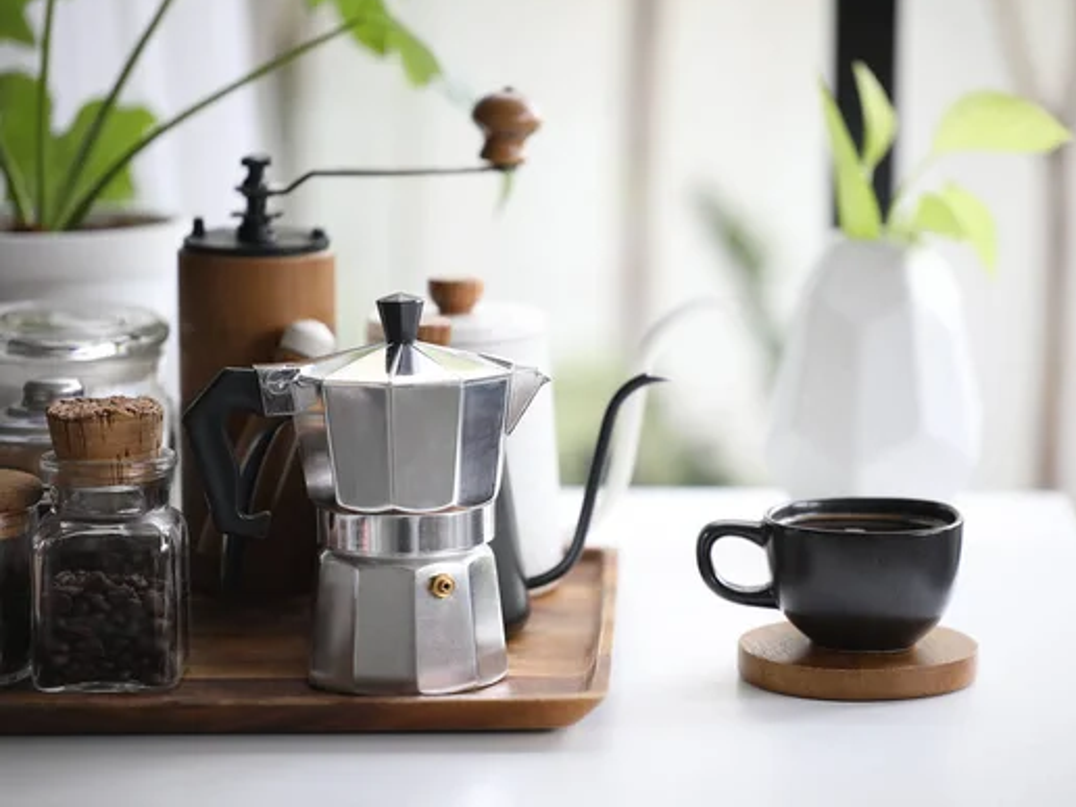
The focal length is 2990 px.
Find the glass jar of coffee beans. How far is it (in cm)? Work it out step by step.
Position in the image: (109, 555)
Endpoints: (109, 399), (109, 691)
Apparent size = 691 - 399 = 292 px
Actual size ≈ 11.9 cm
Depth = focal length × actual size / apparent size = 2990 × 11.9 / 292 = 121.9 cm
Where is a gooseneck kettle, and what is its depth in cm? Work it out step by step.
Position in the image: (580, 532)
Endpoints: (505, 628), (643, 374)
Apparent size = √((643 - 505)² + (628 - 374)²) = 289 px
Actual size ≈ 12.7 cm
Depth = focal length × actual size / apparent size = 2990 × 12.7 / 289 = 131.4 cm
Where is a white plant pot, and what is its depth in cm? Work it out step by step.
Position in the image: (876, 380)
Endpoints: (866, 495), (889, 245)
Apparent size = √((889 - 866)² + (495 - 245)²) = 251 px
Actual size ≈ 12.6 cm
Depth = focal length × actual size / apparent size = 2990 × 12.6 / 251 = 150.1 cm
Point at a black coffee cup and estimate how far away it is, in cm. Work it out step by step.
Position in the image: (849, 568)
Endpoints: (697, 561), (954, 572)
Apparent size = √((954 - 697)² + (572 - 561)²) = 257 px
Actual size ≈ 10.8 cm
Depth = focal length × actual size / apparent size = 2990 × 10.8 / 257 = 125.6 cm
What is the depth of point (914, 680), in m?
1.250
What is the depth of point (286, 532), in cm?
137.2
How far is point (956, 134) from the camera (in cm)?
152.5
